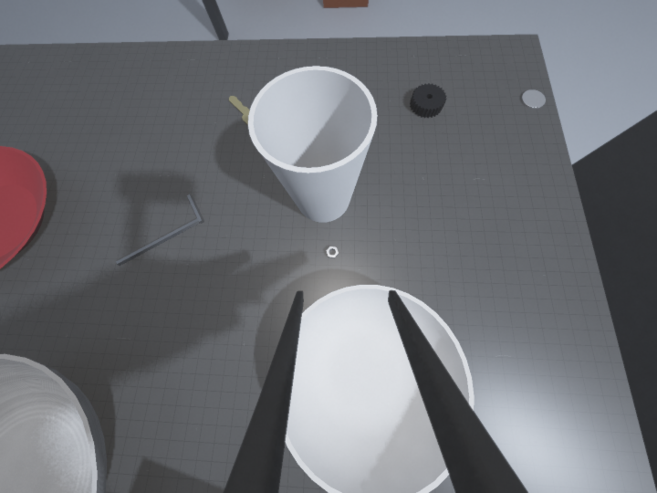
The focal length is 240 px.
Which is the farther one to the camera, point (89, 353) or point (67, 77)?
point (67, 77)

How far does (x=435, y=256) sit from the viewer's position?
220 mm

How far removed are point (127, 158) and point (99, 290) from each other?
14.1cm

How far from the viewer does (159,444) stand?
19.0cm

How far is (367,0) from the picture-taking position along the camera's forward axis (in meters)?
1.15

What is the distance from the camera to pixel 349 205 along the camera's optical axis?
23.7 centimetres

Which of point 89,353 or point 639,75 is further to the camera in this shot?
point 639,75

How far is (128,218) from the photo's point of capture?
244 millimetres

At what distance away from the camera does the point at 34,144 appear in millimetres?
273

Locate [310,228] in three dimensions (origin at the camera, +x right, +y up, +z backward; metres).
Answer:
(-0.017, 0.017, -0.232)

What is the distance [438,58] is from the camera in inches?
11.06

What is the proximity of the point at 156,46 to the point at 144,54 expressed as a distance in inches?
0.71

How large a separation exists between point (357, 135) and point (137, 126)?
0.26 m

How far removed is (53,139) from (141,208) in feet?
0.49

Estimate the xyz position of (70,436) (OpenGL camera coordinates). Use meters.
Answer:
(-0.202, -0.149, -0.191)

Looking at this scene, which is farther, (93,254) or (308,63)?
(308,63)

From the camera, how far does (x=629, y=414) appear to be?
18.2cm
